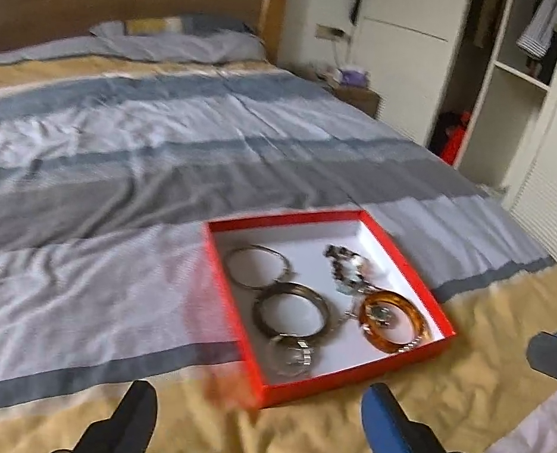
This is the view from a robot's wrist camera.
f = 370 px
Tell me how much more distant point (428, 92) is than point (19, 137). (Unit: inches) Digits only.
Answer:
37.2
I'd like the distance from the camera to point (149, 358). (Unit: inches) Digits only.
Answer:
11.1
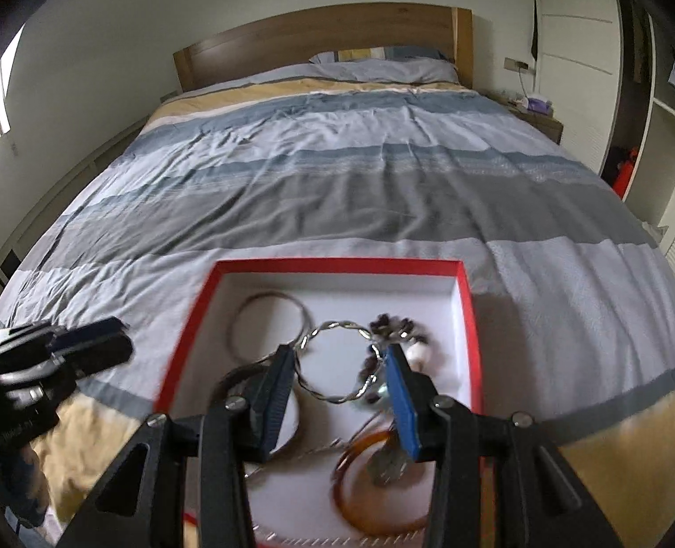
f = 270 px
I'd like the distance from the camera to point (144, 278). (Unit: inches) Digits only.
Answer:
11.0
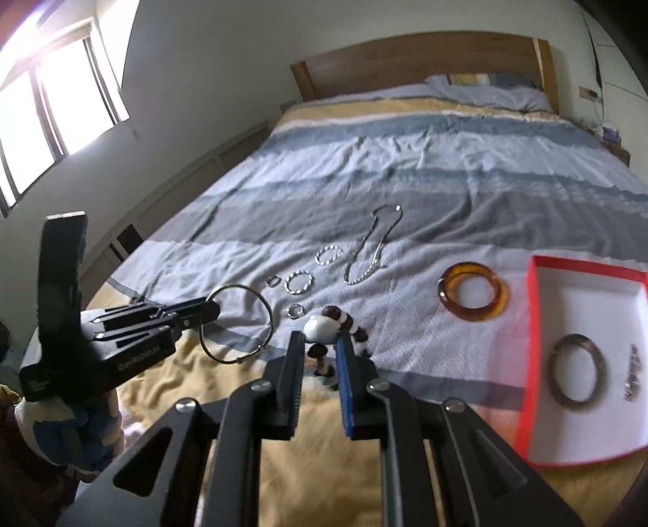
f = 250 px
I'd like the distance from the camera to point (175, 440). (Unit: inches) Digits only.
Answer:
1.8
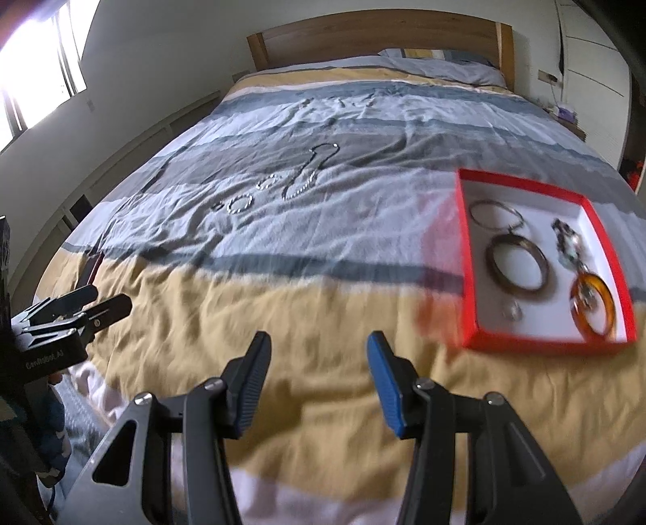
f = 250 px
I'd like the distance from the camera to point (496, 285). (Unit: inches) Digits only.
Answer:
7.2
